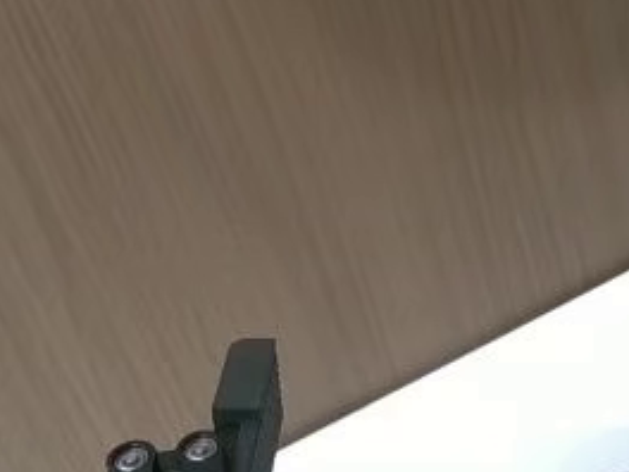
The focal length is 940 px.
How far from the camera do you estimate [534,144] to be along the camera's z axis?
0.42 m

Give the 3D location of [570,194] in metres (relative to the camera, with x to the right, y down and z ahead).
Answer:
(0.121, -0.020, 0.432)

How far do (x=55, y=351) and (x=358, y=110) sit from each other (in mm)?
152

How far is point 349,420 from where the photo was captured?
1.413 feet

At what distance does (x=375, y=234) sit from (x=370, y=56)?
0.08 meters

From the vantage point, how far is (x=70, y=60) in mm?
345

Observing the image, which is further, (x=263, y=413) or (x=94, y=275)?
(x=94, y=275)

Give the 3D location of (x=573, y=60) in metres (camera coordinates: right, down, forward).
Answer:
(0.116, -0.079, 0.408)

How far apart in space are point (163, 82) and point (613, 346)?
223mm

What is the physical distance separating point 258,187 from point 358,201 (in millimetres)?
45

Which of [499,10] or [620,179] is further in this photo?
[620,179]

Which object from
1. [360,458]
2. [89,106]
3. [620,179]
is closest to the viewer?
[89,106]

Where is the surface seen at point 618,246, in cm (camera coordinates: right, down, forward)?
(15.1, 0.6, 45.3)

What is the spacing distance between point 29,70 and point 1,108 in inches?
0.66

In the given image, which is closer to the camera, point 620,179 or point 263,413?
point 263,413

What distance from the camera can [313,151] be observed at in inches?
15.18

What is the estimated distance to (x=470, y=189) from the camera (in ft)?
1.36

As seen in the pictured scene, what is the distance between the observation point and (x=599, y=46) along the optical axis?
0.41m

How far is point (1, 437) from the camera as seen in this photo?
1.275ft

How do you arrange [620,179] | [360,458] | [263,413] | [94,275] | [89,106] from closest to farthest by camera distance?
[263,413] → [89,106] → [94,275] → [360,458] → [620,179]

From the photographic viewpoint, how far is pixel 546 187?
0.43 metres

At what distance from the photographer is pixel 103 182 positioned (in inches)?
14.35
